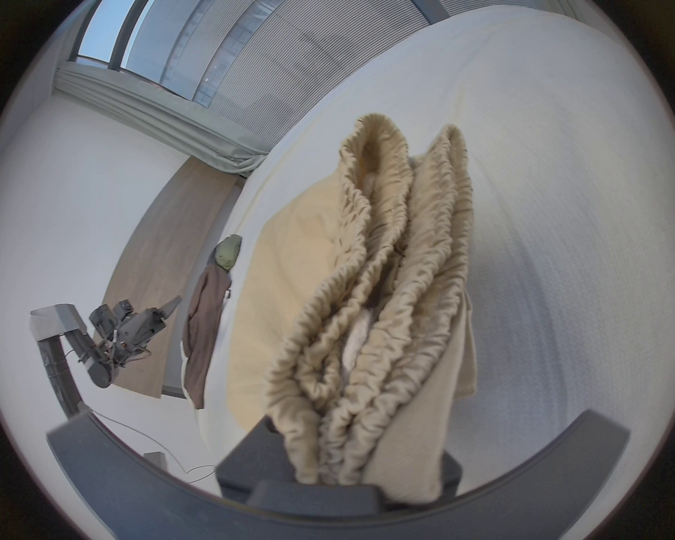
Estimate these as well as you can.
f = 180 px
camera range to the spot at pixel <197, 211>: 90 centimeters.
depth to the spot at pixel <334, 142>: 27 centimeters.
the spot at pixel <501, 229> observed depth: 7 centimeters.
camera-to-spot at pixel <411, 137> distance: 14 centimeters.
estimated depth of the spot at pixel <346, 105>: 33 centimeters.
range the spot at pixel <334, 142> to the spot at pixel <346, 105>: 18 centimeters.
